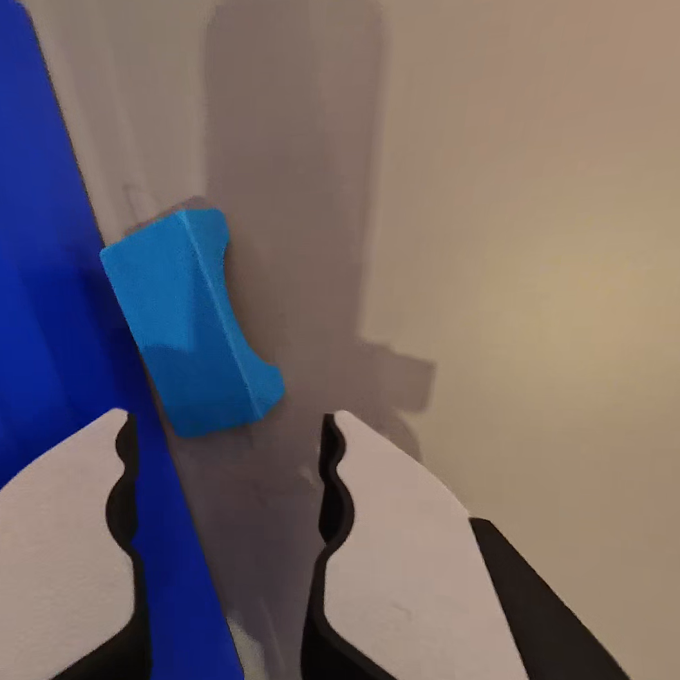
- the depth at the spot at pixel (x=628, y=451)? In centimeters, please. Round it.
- Estimated at 17 centimeters.
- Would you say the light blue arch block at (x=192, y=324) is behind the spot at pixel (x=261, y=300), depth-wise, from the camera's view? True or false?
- False.
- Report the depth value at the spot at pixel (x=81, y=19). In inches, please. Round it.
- Approximately 6 inches.
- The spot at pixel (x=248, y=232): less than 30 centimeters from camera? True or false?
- True.
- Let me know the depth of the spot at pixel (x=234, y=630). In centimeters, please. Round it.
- Somewhere near 20 centimeters.
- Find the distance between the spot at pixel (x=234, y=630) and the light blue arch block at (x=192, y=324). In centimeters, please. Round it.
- About 14 centimeters apart.
